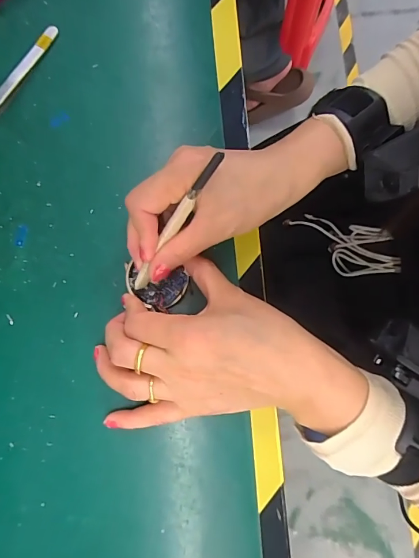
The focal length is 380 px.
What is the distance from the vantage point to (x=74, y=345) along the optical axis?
26.8cm

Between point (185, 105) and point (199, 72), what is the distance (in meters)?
0.031

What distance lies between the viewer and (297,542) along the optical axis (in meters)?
0.972

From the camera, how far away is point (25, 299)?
269 millimetres

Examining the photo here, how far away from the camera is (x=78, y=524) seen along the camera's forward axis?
25.4 cm

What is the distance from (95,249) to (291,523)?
97.6 cm

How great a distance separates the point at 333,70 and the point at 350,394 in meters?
1.154

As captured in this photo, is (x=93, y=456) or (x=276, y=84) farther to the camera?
(x=276, y=84)

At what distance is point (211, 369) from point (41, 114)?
23.4 cm

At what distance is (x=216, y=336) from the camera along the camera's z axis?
219 millimetres

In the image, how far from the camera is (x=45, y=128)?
28.6 cm

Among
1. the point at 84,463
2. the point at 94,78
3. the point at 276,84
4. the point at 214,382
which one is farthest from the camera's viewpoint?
the point at 276,84

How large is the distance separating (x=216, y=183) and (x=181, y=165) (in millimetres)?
24

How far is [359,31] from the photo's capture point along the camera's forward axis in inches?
44.94

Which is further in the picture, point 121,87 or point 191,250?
point 121,87

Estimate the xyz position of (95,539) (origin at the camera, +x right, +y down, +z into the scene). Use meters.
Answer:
(-0.074, 0.167, 0.254)

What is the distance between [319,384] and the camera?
0.227m

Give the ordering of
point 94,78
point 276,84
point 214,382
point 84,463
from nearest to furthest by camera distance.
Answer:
point 214,382 → point 84,463 → point 94,78 → point 276,84

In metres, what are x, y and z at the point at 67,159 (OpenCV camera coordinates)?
(-0.111, -0.093, 0.285)

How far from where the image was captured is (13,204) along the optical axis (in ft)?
0.913

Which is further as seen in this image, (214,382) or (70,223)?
(70,223)

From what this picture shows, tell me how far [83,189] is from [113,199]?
0.082 feet

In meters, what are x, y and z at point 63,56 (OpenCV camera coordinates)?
(-0.120, -0.182, 0.292)
